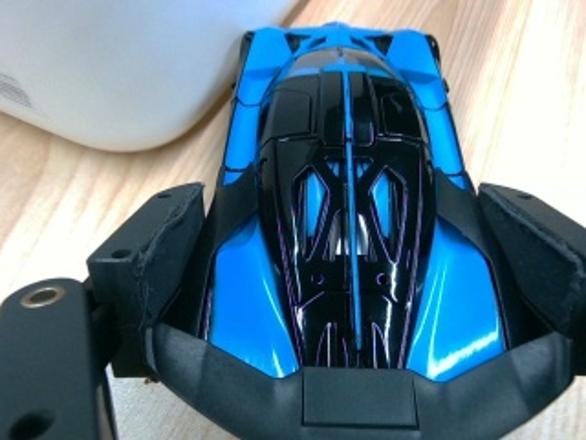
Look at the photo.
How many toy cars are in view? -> Just one
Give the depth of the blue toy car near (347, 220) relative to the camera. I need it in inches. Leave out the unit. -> 3.3
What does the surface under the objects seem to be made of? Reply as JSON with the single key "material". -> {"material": "wood"}
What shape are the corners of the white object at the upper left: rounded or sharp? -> Rounded
